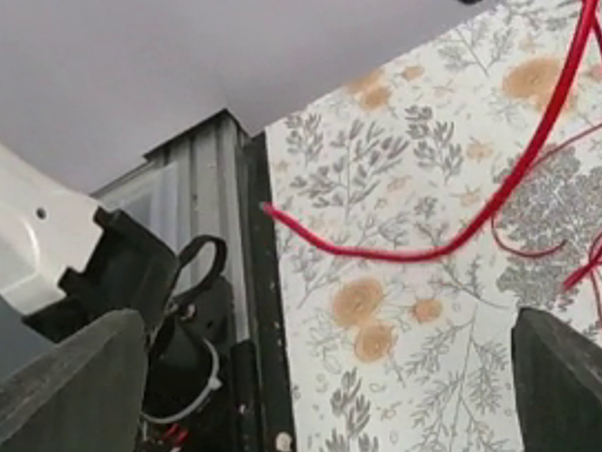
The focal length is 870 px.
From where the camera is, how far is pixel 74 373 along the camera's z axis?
0.113 meters

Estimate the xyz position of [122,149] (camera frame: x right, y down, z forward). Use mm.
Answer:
(-173, -75, 854)

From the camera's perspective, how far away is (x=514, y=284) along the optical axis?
52.4 cm

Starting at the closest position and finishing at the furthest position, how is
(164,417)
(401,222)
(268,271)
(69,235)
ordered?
(69,235) → (164,417) → (401,222) → (268,271)

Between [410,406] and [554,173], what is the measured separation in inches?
7.32

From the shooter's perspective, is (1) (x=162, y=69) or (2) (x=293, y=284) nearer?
(2) (x=293, y=284)

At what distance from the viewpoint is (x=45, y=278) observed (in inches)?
19.07

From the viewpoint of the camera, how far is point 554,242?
0.531 metres

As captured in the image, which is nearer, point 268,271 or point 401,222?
point 401,222

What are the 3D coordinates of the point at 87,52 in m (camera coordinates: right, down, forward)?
(-0.191, -0.155, 0.784)

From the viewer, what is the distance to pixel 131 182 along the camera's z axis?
0.858 metres

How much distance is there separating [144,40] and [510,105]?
13.26 inches

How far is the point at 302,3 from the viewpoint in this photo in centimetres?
77.7

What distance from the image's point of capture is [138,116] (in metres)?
0.833

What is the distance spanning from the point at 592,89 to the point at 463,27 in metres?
0.168

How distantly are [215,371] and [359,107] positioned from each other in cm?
27.1

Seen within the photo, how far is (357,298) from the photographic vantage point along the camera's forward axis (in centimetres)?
58.7

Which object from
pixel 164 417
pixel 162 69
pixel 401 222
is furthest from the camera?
pixel 162 69

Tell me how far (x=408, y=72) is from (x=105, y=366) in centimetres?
64.2

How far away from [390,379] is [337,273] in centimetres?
11.1

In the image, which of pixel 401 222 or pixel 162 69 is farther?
pixel 162 69

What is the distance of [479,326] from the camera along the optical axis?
517mm

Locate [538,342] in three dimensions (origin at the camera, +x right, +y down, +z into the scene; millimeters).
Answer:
(37, 18, 132)
